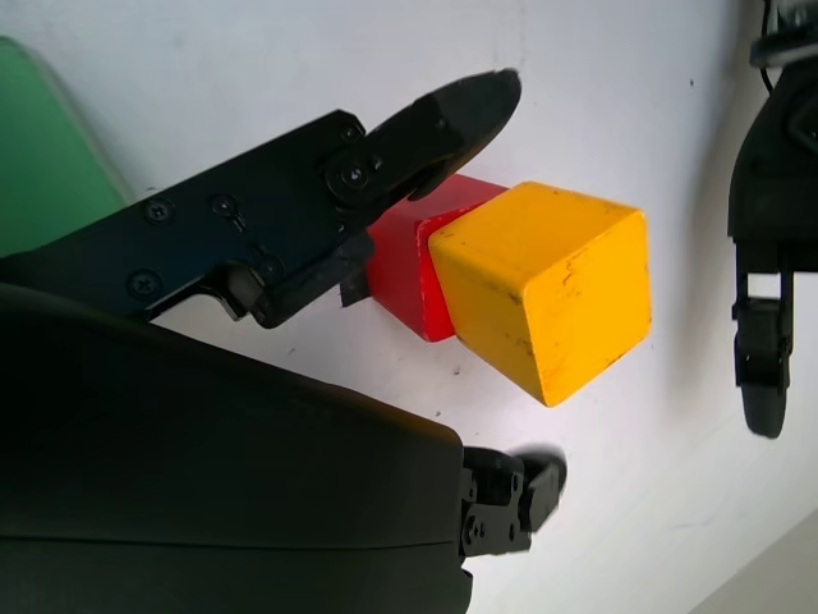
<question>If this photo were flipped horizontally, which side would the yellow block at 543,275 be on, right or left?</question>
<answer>Left</answer>
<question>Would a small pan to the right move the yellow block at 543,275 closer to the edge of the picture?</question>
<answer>No</answer>
